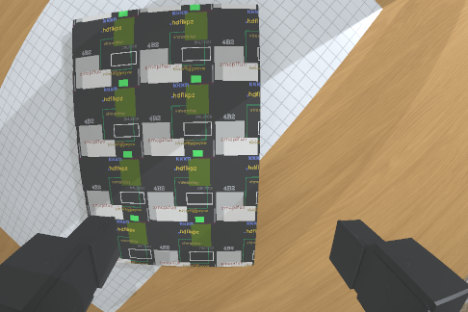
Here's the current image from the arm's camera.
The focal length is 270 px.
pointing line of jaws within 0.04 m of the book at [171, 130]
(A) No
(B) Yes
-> A
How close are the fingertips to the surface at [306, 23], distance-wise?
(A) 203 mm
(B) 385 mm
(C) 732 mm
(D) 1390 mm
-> A
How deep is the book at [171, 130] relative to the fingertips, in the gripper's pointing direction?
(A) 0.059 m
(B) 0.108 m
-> B
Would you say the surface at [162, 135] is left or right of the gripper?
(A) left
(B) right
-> A
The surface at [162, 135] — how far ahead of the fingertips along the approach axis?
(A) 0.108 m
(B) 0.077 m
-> A
